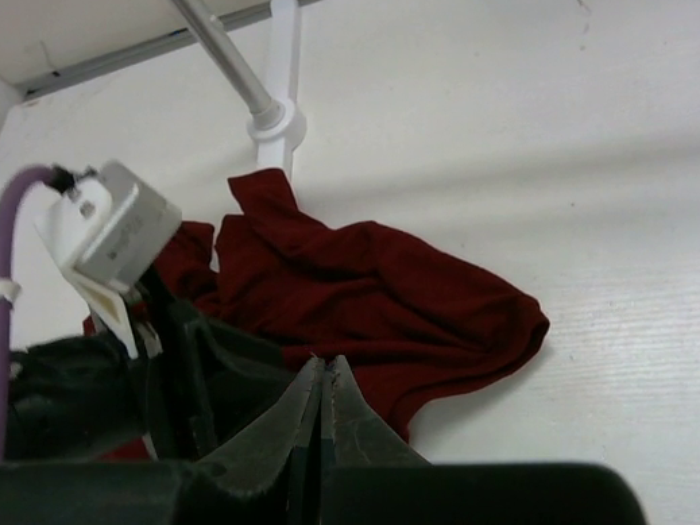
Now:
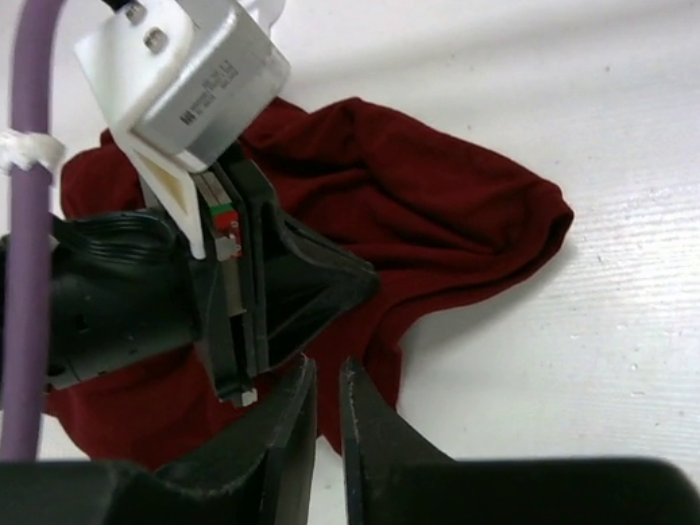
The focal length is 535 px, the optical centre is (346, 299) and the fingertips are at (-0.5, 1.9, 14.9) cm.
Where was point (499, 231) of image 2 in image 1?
[488, 334]
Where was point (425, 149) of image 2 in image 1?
[429, 264]
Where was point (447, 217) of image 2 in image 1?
[446, 321]
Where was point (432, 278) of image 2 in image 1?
[434, 371]
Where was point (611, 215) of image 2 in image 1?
[579, 322]
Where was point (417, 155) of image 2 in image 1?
[422, 269]
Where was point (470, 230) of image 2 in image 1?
[465, 332]
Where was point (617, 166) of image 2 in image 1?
[583, 283]
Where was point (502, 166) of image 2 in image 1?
[491, 282]
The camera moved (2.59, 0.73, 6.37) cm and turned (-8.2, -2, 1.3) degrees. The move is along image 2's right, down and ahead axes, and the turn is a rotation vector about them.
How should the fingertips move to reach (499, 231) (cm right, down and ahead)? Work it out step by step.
Same point in image 1: (488, 334)
Lens distortion: small
With the camera's turn undone = (488, 334) rotated by (8.2, 2, -1.3) degrees = (508, 254)
Disparity in y = 254 - 231 = 23 px
Pixels from centre = 254 - 299 = -45 px
Depth = (focal length · move down - pixels from centre · move ahead) / disparity = (535 · 0.73 - (-45) · 6.37) / 23 = (390.55 - (-286.65)) / 23 = 677.2 / 23 = 29.4 cm
Right of the camera = (x - centre x) · depth / focal length = (499 - 346) · 29.4 / 535 = 8.4 cm
Down from the camera = (y - centre y) · depth / focal length = (231 - 299) · 29.4 / 535 = -3.7 cm
Offset = (right, down, depth) - fingertips = (8.4, -3.7, 29.4) - (-0.5, 1.9, 14.9) = (8.9, -5.6, 14.5) cm
Between the fingers? no
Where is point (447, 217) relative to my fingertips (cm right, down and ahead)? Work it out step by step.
Same point in image 1: (446, 321)
Lens distortion: small
With the camera's turn undone = (446, 321) rotated by (8.2, 2, -1.3) degrees = (466, 242)
Disparity in y = 242 - 217 = 25 px
Pixels from centre = 242 - 299 = -57 px
Depth = (focal length · move down - pixels from centre · move ahead) / disparity = (535 · 0.73 - (-57) · 6.37) / 25 = (390.55 - (-363.09)) / 25 = 753.64 / 25 = 30.1 cm
Right of the camera = (x - centre x) · depth / focal length = (447 - 346) · 30.1 / 535 = 5.7 cm
Down from the camera = (y - centre y) · depth / focal length = (217 - 299) · 30.1 / 535 = -4.6 cm
Offset = (right, down, depth) - fingertips = (5.7, -4.6, 30.1) - (-0.5, 1.9, 14.9) = (6.2, -6.5, 15.2) cm
Between the fingers? no
